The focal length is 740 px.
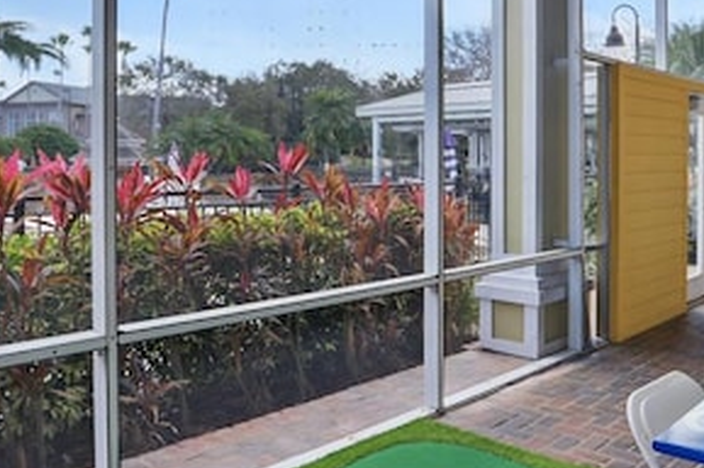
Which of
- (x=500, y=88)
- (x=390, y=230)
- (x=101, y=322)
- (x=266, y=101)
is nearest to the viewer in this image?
(x=101, y=322)

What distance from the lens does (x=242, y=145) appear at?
11.9 ft

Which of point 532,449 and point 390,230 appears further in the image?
point 390,230

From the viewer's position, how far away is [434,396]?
4332 millimetres

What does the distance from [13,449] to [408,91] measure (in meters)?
2.71

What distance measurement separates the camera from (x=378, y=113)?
14.1ft

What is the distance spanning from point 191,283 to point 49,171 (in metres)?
0.88

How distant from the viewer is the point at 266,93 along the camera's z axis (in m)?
3.66

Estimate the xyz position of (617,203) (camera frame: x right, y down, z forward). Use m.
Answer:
(2.05, -0.24, 5.61)

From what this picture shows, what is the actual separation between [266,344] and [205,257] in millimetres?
634

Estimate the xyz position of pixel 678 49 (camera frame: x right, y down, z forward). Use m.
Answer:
(3.06, -1.72, 6.67)

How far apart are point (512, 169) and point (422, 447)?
2.37 meters

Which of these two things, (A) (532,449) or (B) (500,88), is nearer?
(A) (532,449)

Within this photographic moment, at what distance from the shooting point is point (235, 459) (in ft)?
12.2

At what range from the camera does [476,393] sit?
4589mm

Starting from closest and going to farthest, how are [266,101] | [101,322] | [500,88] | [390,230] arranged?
[101,322] < [266,101] < [390,230] < [500,88]

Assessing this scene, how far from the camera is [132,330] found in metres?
2.96

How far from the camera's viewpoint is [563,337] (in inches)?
219

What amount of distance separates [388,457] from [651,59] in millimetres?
4380

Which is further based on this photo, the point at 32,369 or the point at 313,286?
the point at 313,286

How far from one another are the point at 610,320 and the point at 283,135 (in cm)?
327

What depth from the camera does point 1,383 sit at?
3.10m

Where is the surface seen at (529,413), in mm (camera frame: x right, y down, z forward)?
(1016, 1005, 4267)
